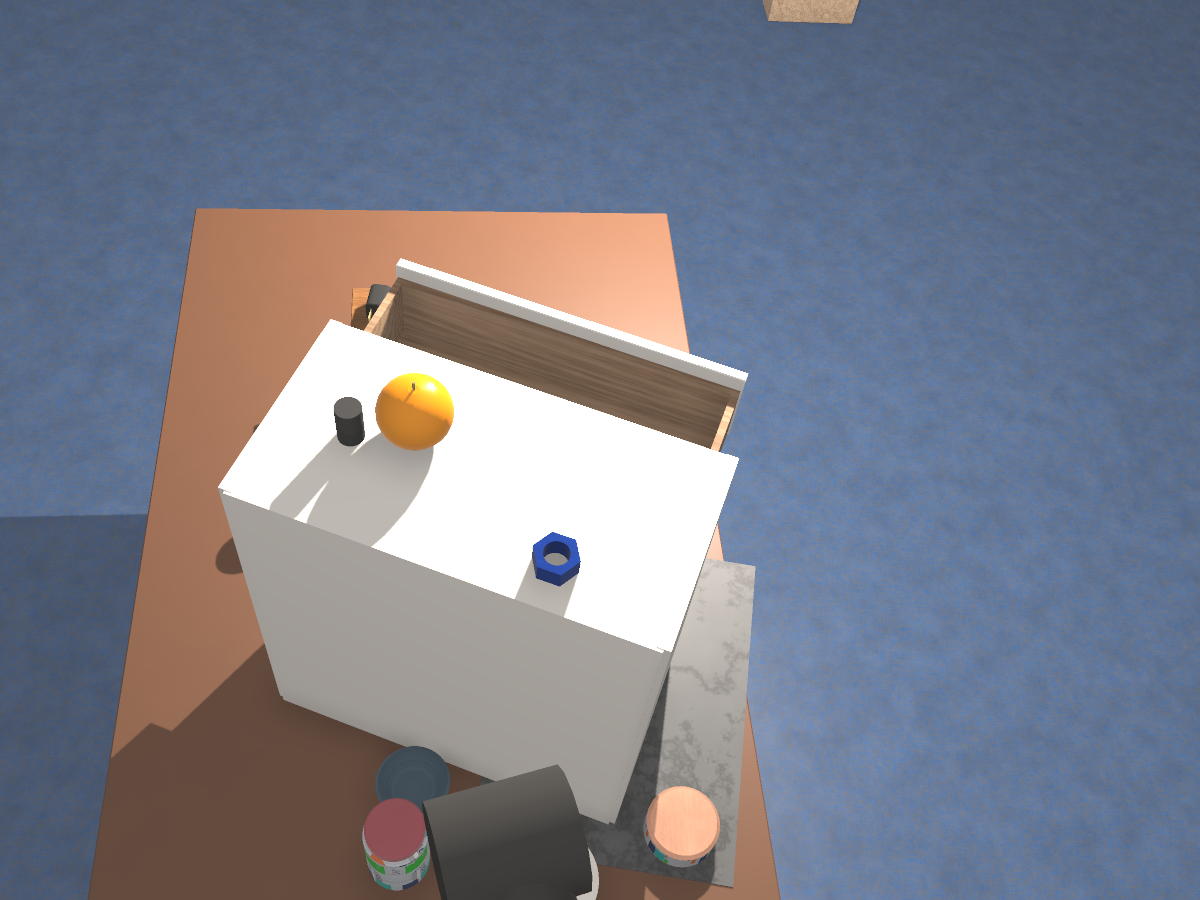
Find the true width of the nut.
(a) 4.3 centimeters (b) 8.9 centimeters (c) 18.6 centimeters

(a)

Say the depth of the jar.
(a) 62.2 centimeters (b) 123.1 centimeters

(b)

